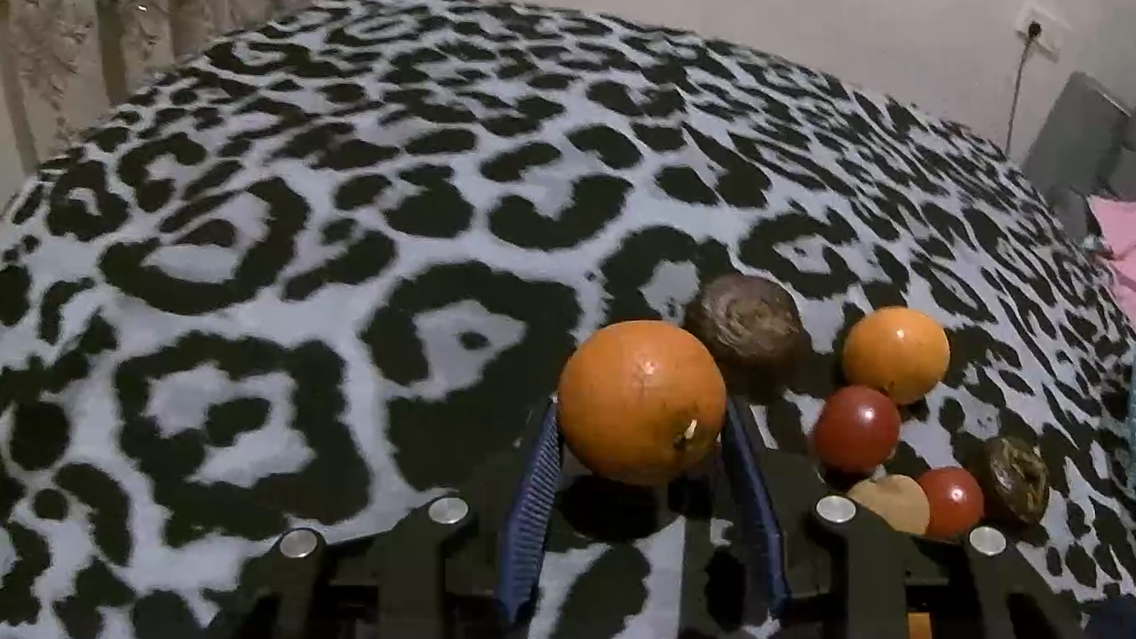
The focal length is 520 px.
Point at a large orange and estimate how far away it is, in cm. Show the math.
Position in the image: (639, 390)
Edge pixels: (558, 399), (725, 406)
Span in pixels = √((725 − 558)² + (406 − 399)²) = 167 px
Actual span ≈ 3.7 cm
Depth = focal length × actual span / span in pixels = 520 × 3.7 / 167 = 11.5 cm
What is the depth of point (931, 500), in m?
0.136
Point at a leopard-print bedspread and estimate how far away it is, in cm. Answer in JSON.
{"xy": [312, 272], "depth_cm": 15.4}
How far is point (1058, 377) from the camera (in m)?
0.218
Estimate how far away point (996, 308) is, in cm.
23.8
